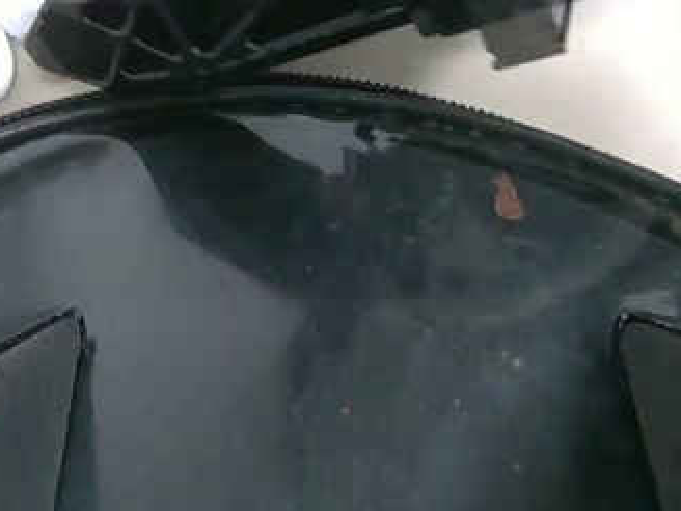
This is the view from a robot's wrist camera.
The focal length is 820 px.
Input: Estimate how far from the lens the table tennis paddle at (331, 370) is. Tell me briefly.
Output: I'd estimate 10.5 centimeters.
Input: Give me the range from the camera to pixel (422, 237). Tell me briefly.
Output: Depth: 11.7 centimeters.
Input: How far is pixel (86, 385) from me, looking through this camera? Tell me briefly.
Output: I'd estimate 10.0 centimeters.
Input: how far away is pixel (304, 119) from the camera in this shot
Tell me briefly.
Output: Looks like 12.4 centimeters.
